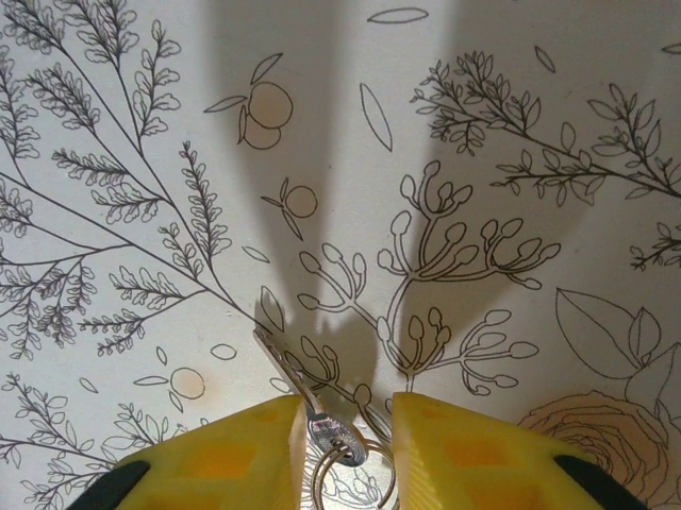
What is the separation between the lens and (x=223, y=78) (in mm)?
84

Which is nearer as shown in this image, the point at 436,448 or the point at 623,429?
the point at 436,448

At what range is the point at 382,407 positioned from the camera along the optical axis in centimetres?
9.8

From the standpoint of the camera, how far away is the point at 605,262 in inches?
3.31

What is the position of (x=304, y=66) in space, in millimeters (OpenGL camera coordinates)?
(-8, 37, -82)

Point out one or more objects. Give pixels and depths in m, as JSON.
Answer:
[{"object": "key", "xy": [319, 425], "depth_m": 0.101}]

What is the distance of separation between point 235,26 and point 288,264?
0.162 feet

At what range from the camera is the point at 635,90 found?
7.6 centimetres

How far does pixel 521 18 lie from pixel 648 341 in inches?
2.77

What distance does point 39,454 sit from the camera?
0.115 m

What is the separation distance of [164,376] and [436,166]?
0.083m

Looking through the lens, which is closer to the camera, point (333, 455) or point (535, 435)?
point (535, 435)

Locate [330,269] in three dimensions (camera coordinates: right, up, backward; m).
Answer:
(-0.003, -0.003, -0.091)

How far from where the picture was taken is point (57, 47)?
0.086 metres

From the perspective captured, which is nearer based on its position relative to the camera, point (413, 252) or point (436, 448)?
point (436, 448)

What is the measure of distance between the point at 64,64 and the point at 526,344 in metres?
0.116

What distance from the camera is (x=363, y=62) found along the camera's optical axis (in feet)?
0.263

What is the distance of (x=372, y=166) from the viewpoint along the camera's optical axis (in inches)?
3.34
